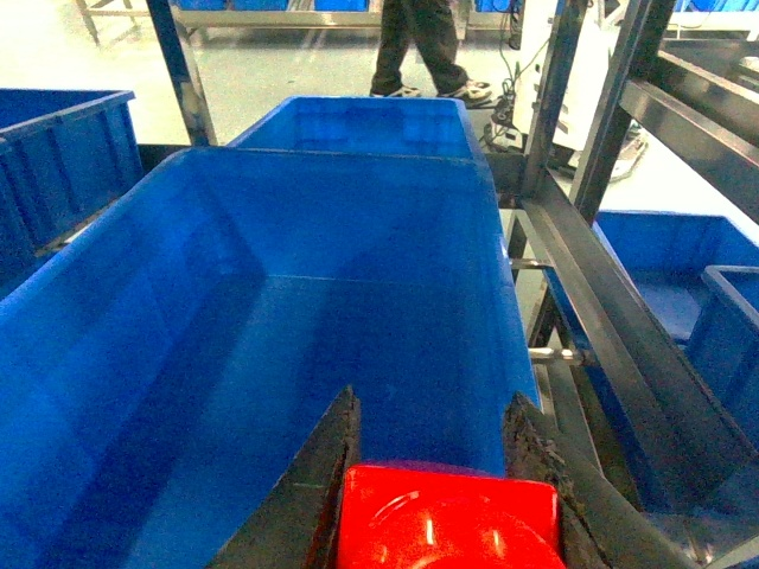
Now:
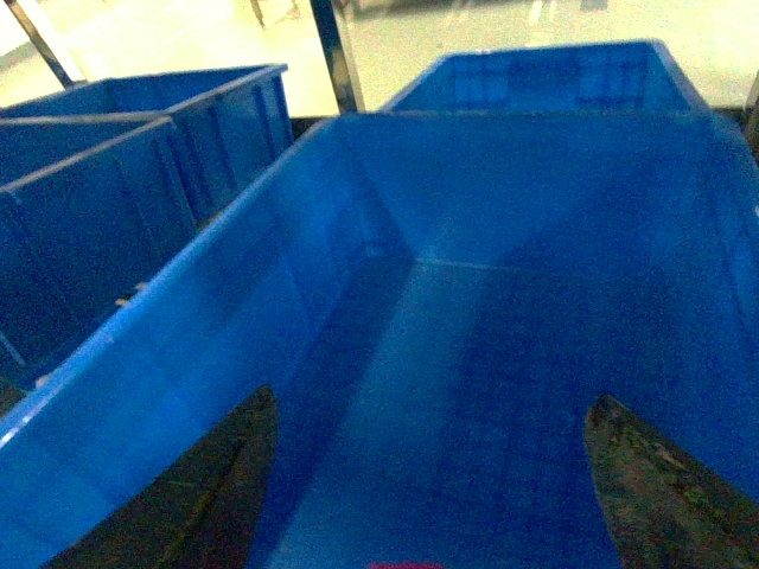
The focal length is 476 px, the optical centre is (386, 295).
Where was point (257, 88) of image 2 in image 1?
[102, 113]
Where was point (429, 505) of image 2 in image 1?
[281, 467]
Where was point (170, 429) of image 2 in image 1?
[38, 422]
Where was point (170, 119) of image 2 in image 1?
[3, 140]
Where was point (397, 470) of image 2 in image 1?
[254, 445]
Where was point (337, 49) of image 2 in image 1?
[186, 81]
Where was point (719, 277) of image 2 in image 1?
[477, 274]
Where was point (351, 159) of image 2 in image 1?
[204, 187]
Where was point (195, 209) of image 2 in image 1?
[32, 233]
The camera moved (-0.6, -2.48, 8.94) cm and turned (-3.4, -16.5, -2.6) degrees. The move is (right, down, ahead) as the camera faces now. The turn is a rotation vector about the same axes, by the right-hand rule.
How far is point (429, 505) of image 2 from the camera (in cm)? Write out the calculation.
In image 1: (281, 467)
Lens distortion: small
With the camera's turn undone = (281, 467) rotated by (3.4, 16.5, 2.6) degrees = (414, 430)
Disparity in y = 430 - 505 = -75 px
Pixels from centre = 430 - 295 = 135 px
Depth = (focal length × move down - pixels from centre × move ahead) / disparity = (476 × (-2.48) - 135 × 8.94) / (-75) = (-1180.48 - 1206.9) / (-75) = -2387.38 / (-75) = 31.8 cm
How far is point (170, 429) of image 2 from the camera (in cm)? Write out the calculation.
In image 1: (38, 422)
Lens distortion: small
With the camera's turn undone = (38, 422) rotated by (3.4, 16.5, 2.6) degrees = (215, 366)
Disparity in y = 366 - 429 = -63 px
Pixels from centre = 366 - 295 = 71 px
Depth = (focal length × move down - pixels from centre × move ahead) / disparity = (476 × (-2.48) - 71 × 8.94) / (-63) = (-1180.48 - 634.74) / (-63) = -1815.22 / (-63) = 28.8 cm
